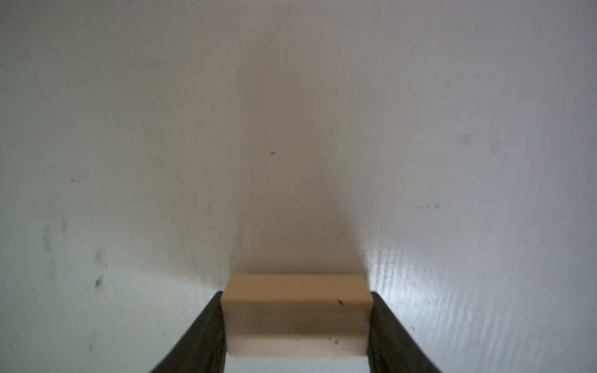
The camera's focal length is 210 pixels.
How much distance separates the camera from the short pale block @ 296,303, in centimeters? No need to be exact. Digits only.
8
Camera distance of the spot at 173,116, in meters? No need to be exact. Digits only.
0.08
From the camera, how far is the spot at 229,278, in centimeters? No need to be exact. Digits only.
10
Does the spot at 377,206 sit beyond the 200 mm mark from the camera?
no
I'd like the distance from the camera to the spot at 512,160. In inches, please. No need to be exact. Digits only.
3
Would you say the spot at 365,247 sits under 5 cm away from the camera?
no
